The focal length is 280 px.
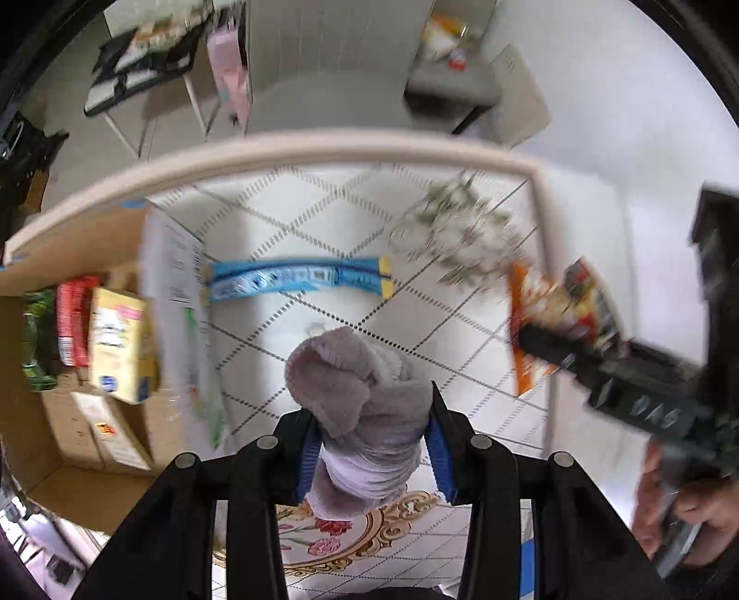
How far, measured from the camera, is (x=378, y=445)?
96 mm

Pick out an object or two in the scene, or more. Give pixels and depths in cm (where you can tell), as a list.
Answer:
- chair [453,79]: 60.4 cm
- open cardboard box [79,434]
- white sheet [176,296]: 16.1 cm
- grey plush toy [360,393]: 10.1 cm
- rack [143,60]
- blue packet [296,279]: 24.4 cm

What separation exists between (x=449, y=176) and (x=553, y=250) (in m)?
0.188

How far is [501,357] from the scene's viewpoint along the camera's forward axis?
320 millimetres

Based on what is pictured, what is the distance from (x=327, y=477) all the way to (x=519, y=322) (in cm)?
13.5

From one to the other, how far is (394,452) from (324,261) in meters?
0.204

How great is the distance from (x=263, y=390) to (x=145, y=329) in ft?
0.423

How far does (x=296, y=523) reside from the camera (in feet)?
0.871

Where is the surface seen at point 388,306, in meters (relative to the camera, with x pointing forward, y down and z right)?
(0.284, -0.007, 0.016)

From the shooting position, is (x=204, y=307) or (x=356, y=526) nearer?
(x=204, y=307)

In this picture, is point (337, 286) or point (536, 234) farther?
point (536, 234)

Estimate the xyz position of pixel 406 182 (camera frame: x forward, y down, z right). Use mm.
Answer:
(285, -143, 37)

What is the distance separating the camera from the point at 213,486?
61mm

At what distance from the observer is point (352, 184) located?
0.271m

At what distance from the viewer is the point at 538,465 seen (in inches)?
2.61

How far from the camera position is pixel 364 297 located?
0.278 m

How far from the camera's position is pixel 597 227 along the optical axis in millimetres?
373

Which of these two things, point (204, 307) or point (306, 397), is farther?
point (204, 307)
